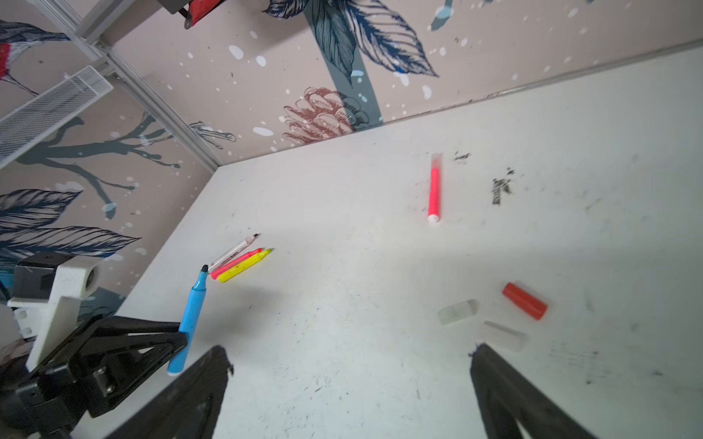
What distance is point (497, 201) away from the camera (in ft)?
1.137

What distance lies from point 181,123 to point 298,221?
1.947ft

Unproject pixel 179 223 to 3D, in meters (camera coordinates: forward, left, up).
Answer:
(0.730, 0.507, -0.022)

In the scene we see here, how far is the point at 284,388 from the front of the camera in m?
0.321

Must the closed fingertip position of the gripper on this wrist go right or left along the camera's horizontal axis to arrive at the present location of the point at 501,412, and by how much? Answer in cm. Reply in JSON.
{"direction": "right", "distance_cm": 5.0}

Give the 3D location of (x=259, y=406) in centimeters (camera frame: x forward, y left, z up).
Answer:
(32.1, 11.9, -23.3)

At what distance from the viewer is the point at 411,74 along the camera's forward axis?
0.525 metres

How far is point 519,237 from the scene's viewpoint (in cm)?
30.7

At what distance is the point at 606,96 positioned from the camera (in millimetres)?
372

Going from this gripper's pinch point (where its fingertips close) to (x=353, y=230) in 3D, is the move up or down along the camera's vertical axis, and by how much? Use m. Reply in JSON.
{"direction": "up", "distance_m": 0.027}

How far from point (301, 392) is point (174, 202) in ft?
2.400

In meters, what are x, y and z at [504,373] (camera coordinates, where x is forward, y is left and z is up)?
(0.077, -0.048, -0.046)

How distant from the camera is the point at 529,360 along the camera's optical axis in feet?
0.779

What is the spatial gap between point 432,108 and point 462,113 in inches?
3.68

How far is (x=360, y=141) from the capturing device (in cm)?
57.9

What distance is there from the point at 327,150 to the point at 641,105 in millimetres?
536

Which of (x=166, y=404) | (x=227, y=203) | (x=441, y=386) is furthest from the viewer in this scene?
(x=227, y=203)

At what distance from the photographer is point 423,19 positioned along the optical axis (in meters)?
0.453

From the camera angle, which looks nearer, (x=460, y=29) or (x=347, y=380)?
(x=347, y=380)

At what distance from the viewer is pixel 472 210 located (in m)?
0.354

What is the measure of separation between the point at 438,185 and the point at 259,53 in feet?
1.655

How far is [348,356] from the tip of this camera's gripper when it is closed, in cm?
24.6

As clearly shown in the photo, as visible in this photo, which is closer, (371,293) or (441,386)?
(441,386)

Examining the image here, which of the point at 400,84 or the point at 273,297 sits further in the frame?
the point at 400,84

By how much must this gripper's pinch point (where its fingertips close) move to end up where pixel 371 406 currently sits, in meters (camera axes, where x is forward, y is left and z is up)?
(0.176, -0.024, -0.145)

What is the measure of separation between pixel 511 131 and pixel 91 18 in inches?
35.53

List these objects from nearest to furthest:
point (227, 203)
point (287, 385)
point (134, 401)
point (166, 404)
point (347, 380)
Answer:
point (166, 404) → point (347, 380) → point (287, 385) → point (134, 401) → point (227, 203)
